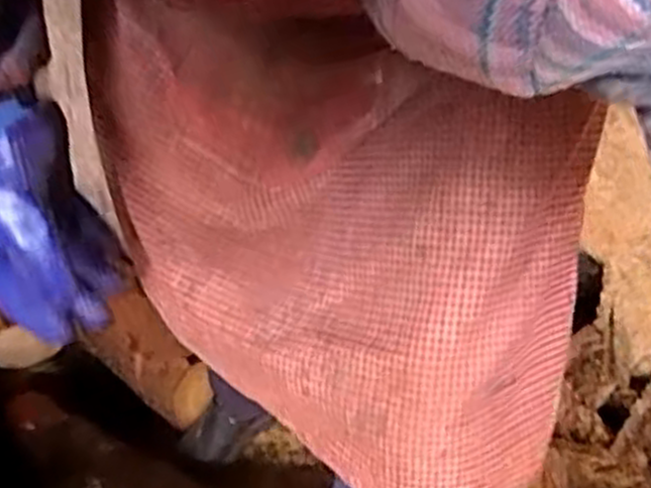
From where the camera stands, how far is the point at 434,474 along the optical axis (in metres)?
0.51

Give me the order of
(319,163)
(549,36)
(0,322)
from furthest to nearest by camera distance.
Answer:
(0,322)
(319,163)
(549,36)

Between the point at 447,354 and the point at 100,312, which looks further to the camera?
the point at 100,312

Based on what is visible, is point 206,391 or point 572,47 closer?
point 572,47

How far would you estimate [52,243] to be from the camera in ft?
1.70

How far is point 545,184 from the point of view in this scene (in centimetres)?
47.8

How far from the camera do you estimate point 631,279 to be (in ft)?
5.11

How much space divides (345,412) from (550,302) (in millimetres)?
167

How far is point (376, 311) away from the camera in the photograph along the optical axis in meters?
0.52

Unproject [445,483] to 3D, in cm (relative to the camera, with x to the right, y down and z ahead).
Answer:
(7.7, 15.5, 51.4)

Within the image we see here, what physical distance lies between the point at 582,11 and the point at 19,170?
44.4cm

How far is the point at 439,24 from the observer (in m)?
0.16

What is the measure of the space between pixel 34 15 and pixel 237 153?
0.15 meters

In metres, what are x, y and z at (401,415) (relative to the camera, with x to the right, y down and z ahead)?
(0.048, 0.107, 0.501)

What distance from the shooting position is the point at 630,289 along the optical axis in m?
1.54

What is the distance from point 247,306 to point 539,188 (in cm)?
22.2

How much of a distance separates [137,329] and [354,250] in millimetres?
841

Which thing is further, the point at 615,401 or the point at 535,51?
the point at 615,401

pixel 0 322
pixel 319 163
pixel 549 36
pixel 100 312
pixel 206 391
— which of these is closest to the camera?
pixel 549 36

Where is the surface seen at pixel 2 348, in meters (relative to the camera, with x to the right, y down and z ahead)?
(-0.512, 0.170, 1.453)

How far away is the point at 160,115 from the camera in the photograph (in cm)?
60.6

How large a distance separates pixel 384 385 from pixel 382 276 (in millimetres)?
70

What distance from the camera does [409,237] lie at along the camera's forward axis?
50.5 centimetres
